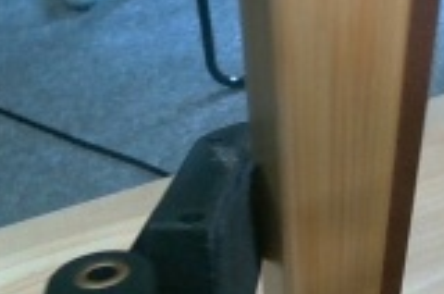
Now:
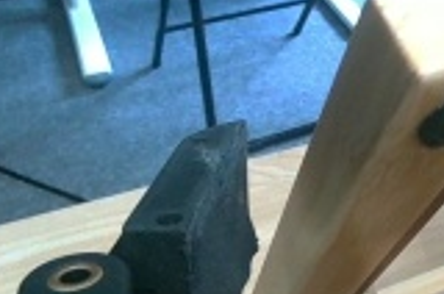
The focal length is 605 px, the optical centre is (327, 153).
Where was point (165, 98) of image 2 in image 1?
[157, 23]
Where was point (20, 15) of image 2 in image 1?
out of view
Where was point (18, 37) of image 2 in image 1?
out of view
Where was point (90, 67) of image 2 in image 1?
out of view
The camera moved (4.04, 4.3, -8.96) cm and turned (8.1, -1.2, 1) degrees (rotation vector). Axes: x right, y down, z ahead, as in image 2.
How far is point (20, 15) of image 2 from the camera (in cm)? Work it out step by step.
Match in image 1: out of view, so can't triangulate
Depth ~ 166.3 cm
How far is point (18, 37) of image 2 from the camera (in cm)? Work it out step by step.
Match in image 1: out of view, so can't triangulate
Depth ~ 159.0 cm
